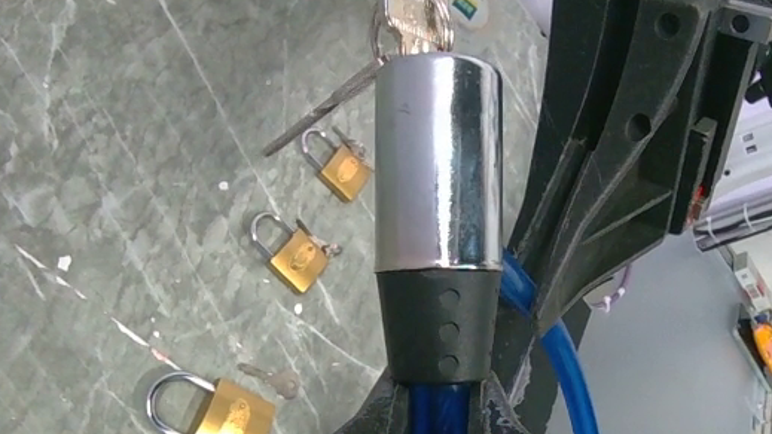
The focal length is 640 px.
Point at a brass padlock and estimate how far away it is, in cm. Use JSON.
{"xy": [299, 260], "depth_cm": 44.0}
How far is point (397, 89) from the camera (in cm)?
12.1
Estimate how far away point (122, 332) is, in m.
0.358
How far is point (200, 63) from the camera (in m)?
0.437
